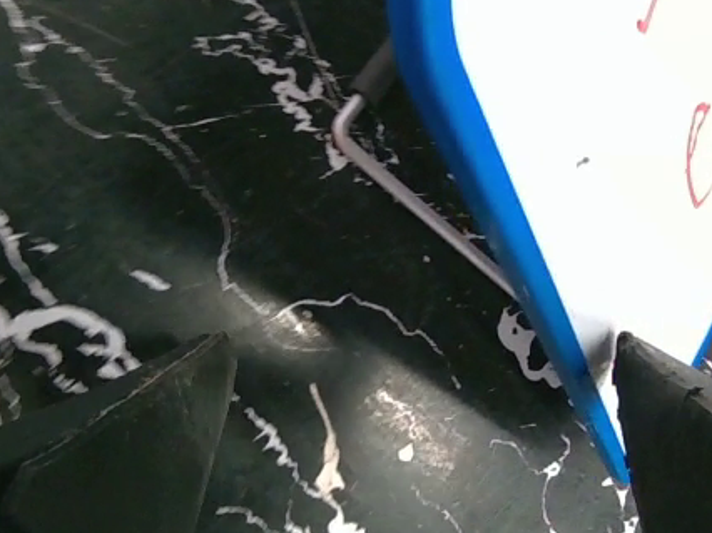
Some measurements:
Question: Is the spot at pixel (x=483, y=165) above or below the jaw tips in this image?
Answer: above

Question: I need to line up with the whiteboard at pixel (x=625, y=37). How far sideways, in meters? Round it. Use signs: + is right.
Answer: +0.03

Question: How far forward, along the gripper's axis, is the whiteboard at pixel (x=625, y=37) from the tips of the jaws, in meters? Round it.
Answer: 0.01

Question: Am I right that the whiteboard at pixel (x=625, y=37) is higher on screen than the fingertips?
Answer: yes

